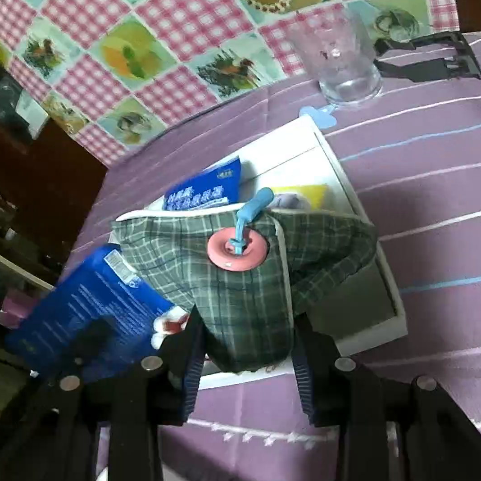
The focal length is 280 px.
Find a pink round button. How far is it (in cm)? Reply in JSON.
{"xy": [220, 251], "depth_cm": 11.3}
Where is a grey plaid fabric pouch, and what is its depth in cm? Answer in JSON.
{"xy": [248, 310], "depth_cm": 10.8}
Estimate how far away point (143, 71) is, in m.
0.363
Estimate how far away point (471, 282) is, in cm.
12.2
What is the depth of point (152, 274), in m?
0.134
